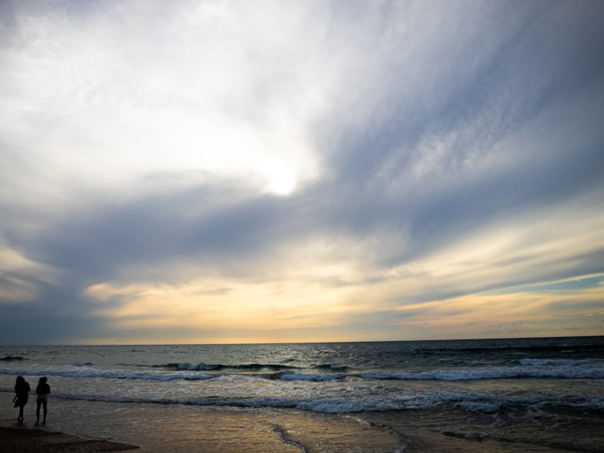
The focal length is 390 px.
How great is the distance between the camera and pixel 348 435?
1357cm

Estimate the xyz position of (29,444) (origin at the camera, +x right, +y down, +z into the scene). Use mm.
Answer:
(-8527, 6890, 11733)

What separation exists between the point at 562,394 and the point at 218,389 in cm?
1977

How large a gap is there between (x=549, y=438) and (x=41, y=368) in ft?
155

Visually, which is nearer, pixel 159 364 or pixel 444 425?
pixel 444 425

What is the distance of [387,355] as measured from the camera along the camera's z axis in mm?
59778

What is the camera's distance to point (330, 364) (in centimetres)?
4887

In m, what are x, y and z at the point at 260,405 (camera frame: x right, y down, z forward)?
(-2.20, 9.42, 20.07)

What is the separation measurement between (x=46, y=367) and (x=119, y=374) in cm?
1470

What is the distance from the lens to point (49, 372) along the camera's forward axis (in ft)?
120

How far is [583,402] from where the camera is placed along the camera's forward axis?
17.7 meters

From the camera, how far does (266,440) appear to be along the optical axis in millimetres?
12989

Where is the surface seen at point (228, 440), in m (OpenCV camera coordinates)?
(-2.51, 7.27, 12.92)

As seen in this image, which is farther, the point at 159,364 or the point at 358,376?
the point at 159,364

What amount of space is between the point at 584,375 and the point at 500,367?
7.50m

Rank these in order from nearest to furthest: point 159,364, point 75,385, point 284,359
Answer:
1. point 75,385
2. point 159,364
3. point 284,359

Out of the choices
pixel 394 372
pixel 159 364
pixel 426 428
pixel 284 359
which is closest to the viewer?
pixel 426 428

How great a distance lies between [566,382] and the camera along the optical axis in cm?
2486

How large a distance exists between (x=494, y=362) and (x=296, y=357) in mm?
36663

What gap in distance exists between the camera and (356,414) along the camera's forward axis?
17531 mm

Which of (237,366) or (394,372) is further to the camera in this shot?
(237,366)

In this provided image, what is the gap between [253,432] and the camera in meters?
14.1

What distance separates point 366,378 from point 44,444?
23.5 m
